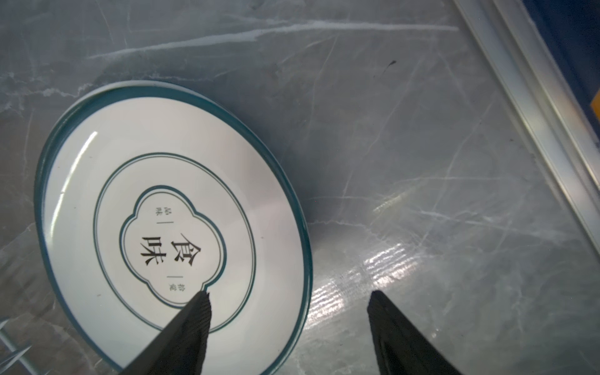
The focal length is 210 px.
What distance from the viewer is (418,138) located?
4.83 inches

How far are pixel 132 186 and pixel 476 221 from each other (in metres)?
0.212

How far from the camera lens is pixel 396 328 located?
0.242ft

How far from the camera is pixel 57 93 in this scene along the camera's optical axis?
0.507ft

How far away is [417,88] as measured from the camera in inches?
4.67

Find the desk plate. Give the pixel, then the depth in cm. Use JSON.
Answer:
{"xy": [162, 162], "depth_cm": 12.6}

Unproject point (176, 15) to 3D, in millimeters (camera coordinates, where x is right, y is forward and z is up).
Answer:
(-73, 132, 98)

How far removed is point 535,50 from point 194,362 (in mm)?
209

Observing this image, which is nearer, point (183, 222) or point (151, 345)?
point (151, 345)

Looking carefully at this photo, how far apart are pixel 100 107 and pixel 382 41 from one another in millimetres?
164

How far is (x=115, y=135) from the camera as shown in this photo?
126 mm

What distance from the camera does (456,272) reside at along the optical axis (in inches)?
5.17

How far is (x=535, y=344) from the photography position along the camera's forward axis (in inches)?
5.16

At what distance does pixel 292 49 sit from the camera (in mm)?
125

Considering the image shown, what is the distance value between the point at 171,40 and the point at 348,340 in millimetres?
225

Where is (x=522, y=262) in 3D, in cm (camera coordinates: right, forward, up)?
(13.6, 12.5, -4.5)

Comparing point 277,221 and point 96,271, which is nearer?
point 277,221
